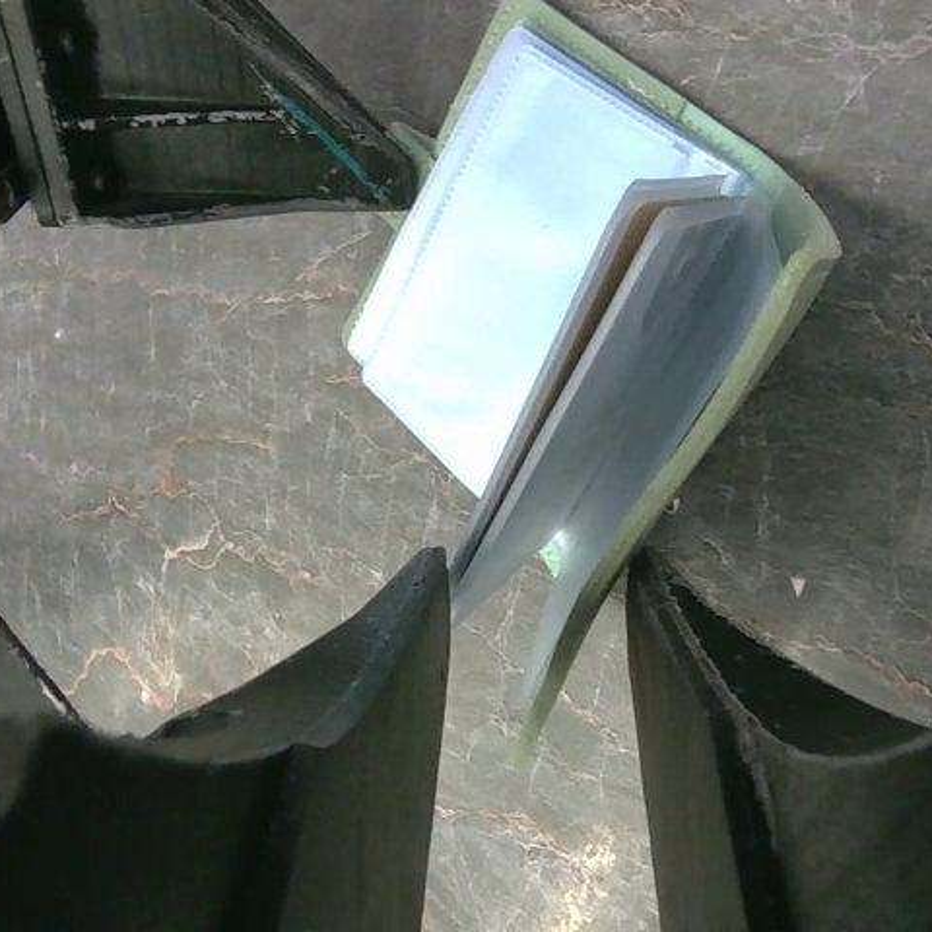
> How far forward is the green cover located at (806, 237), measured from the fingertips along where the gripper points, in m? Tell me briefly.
The green cover located at (806, 237) is 0.056m ahead.
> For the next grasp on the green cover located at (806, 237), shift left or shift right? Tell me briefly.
Pretty sure it's right.
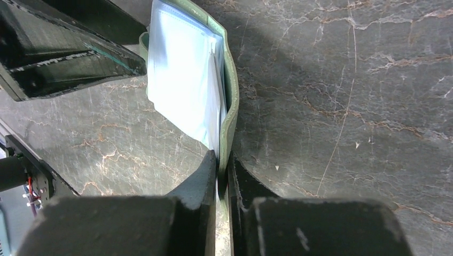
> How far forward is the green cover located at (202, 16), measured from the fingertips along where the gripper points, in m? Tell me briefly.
The green cover located at (202, 16) is 0.073m ahead.
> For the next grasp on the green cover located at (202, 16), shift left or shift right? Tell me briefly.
Pretty sure it's left.
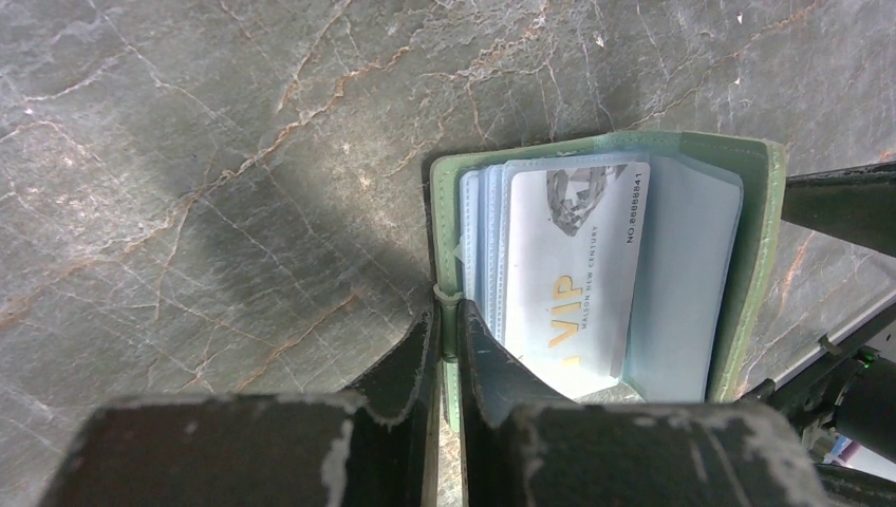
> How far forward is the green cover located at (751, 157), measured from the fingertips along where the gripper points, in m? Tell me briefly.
The green cover located at (751, 157) is 0.011m ahead.
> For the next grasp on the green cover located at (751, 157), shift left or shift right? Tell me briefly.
Pretty sure it's right.
